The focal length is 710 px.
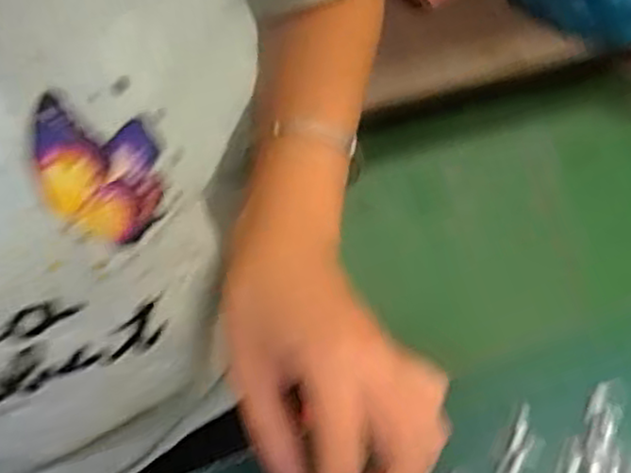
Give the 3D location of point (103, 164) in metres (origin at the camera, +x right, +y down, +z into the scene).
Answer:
(-0.061, -0.021, 0.211)

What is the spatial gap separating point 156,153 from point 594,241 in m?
1.159

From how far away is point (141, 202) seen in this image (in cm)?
22.5

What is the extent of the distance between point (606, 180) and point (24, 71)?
124.0 centimetres

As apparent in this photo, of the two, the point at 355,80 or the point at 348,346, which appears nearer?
the point at 348,346

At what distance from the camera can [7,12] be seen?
0.612ft

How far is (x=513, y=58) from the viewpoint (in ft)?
3.761

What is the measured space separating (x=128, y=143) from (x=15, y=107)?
0.032 m

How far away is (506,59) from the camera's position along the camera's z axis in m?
1.152

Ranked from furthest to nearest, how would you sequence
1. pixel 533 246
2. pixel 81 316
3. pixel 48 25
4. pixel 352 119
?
pixel 533 246 → pixel 352 119 → pixel 81 316 → pixel 48 25

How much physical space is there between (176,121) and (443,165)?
1.033 meters

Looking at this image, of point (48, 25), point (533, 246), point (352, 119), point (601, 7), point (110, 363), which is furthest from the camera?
point (533, 246)

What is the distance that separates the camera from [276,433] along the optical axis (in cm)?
29.3

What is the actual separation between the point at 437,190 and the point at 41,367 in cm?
99.6

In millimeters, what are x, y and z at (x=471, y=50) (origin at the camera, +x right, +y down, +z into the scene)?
(264, -315, 1178)

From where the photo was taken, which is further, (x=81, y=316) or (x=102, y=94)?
(x=81, y=316)

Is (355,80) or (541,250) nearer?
(355,80)

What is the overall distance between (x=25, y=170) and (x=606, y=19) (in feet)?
3.587

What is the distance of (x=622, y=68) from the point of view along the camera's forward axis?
54.08 inches

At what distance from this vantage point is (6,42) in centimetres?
18.9

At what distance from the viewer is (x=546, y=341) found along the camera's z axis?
117.8 cm

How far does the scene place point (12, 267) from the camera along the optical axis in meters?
0.212

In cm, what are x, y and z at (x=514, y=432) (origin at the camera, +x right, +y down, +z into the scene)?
(9.4, 9.2, 33.7)
